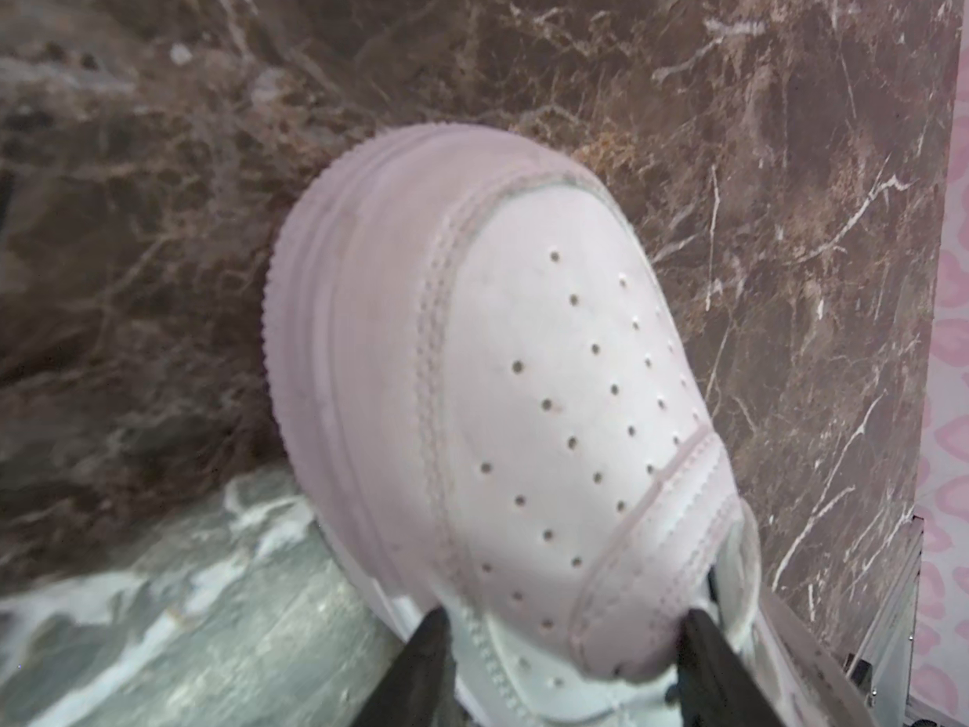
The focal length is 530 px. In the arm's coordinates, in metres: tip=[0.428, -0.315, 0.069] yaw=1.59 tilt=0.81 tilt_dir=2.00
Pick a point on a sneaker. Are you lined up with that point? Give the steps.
Sneaker: pixel (506, 446)
Where the gripper would land if lowered straight down: (556, 640)
Gap right in the picture: about -0.007 m
Gap up in the picture: about 0.035 m
Picture right, in the arm's axes = (cos(yaw), sin(yaw)) = (cos(1.59), sin(1.59)) = (-0.019, 1.000)
Picture up, in the arm's axes = (-sin(yaw), cos(yaw)) = (-1.000, -0.019)
Move = gap right * picture right + gap up * picture up = -0.007 * (-0.019, 1.000) + 0.035 * (-1.000, -0.019) = (-0.035, -0.008) m
Target = tip + move = (0.428, -0.315) + (-0.035, -0.008) = (0.393, -0.323) m
Length of the move = sqrt((-0.035)^2 + (-0.008)^2) = 0.036 m
Lined up (within 0.02 m)? 0.036 >= 0.02, so no
